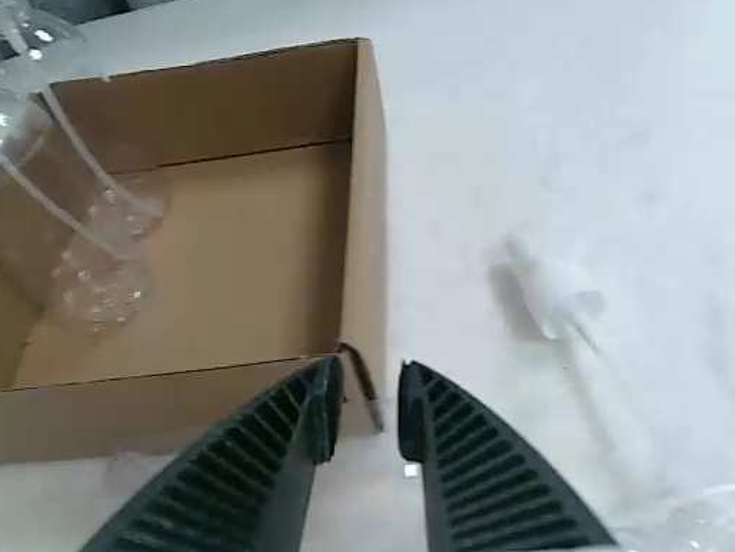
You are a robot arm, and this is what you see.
Guess how far point (x=351, y=546) is from the lens. Report lengths in cm. Answer in JSON. -> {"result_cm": 20}
What distance separates point (x=319, y=112) from the camera? Report lengths in cm. Answer in JSON. -> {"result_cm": 33}
Check whether the distance from the camera to point (x=572, y=292) is below 52cm. Answer in JSON. -> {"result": true}
What's the camera depth reading for point (x=19, y=321)? Report lengths in cm. Answer in JSON. -> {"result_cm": 28}
Which one's further back, point (x=303, y=345) or point (x=278, y=103)? Answer in JSON. -> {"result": "point (x=278, y=103)"}
